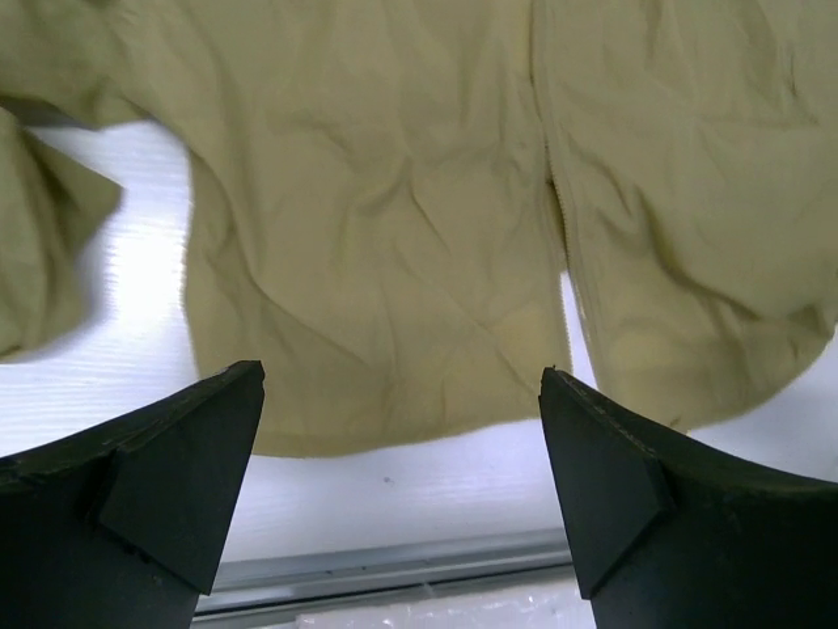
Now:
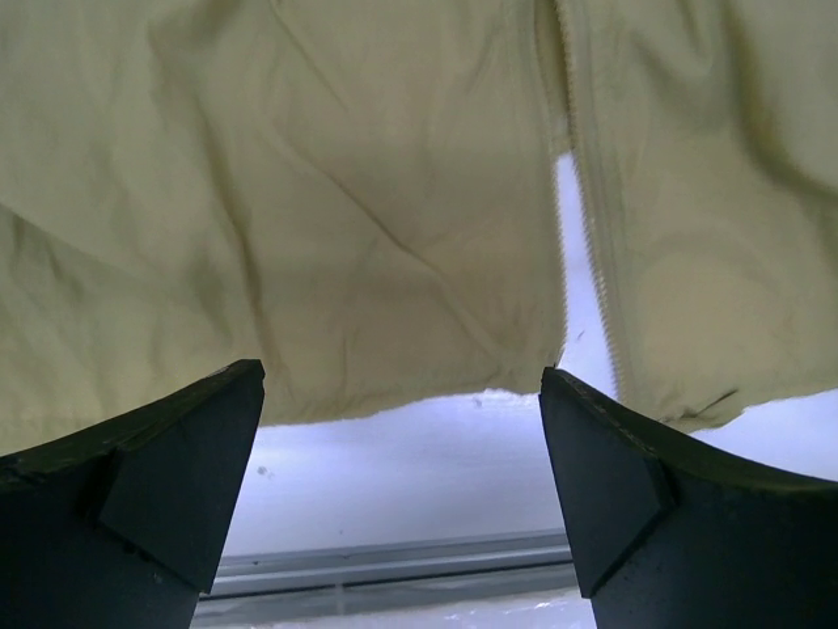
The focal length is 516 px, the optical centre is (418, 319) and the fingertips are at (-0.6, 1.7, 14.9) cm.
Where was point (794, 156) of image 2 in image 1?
[688, 271]
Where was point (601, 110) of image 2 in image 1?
[583, 247]
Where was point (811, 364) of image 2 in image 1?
[721, 402]
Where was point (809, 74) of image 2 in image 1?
[687, 229]
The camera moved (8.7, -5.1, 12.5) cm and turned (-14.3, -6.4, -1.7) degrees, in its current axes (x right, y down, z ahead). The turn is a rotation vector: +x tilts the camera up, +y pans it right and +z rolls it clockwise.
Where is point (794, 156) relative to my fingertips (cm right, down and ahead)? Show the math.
Match in image 1: (688, 271)
Lens distortion: small, but the shift is too small to rely on once the turn is undone
Depth ~ 21.5 cm
Right of the camera ~ 15.9 cm
Down from the camera ~ -6.9 cm
Offset = (right, down, depth) - fingertips = (15.9, -6.9, 21.5) - (-0.6, 1.7, 14.9) = (16.5, -8.6, 6.6) cm
Between the fingers? no
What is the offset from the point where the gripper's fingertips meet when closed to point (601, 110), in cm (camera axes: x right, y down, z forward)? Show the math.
Match in image 1: (583, 247)
Lens distortion: small
Corrected for the turn = (583, 247) rotated by (14.3, 6.4, 1.7) degrees = (668, 108)
Shift in x = 668 - 601 = 67 px
Pixels from centre = 668 - 418 = 250 px
Depth = (focal length * move right - pixels from centre * move ahead) / shift = (516 * 8.7 - 250 * 12.5) / 67 = (4489.2 - 3125) / 67 = 1364.2 / 67 = 20.4 cm
Right of the camera = (x - centre x) * depth / focal length = (601 - 418) * 20.4 / 516 = 7.2 cm
Down from the camera = (y - centre y) * depth / focal length = (110 - 319) * 20.4 / 516 = -8.3 cm
Offset = (right, down, depth) - fingertips = (7.2, -8.3, 20.4) - (-0.6, 1.7, 14.9) = (7.8, -10.0, 5.5) cm
Between the fingers? no
